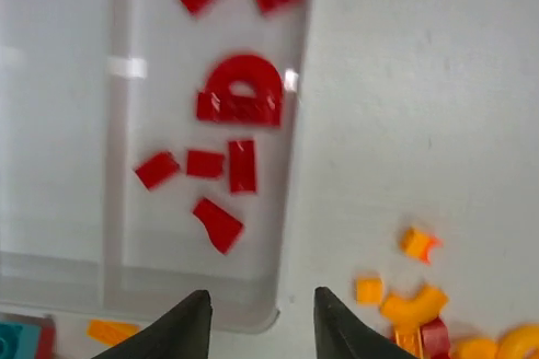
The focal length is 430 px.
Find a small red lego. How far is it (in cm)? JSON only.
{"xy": [242, 150], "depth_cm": 25.2}
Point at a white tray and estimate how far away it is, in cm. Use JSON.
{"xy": [42, 219], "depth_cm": 27.2}
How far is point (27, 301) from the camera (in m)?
0.25
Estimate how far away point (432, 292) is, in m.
0.28
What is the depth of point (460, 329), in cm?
28.8
